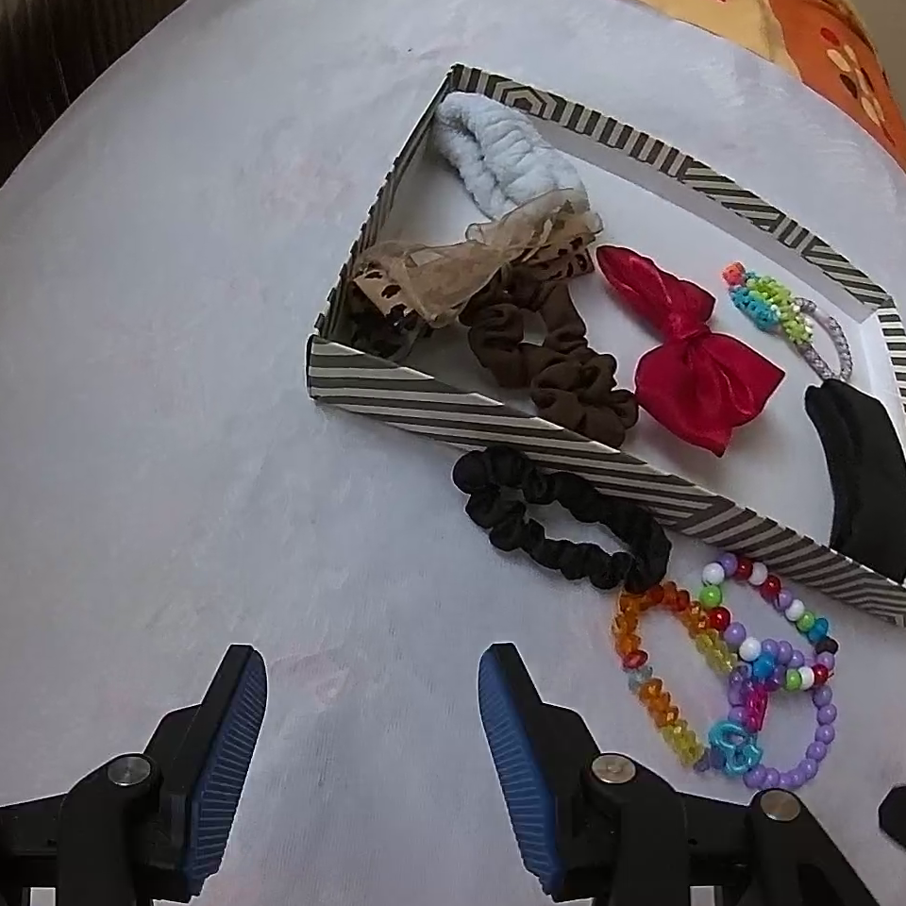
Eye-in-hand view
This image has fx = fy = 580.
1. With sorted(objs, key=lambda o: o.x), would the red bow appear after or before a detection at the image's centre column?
After.
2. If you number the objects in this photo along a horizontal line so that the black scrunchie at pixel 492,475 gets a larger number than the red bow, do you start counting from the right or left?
Right.
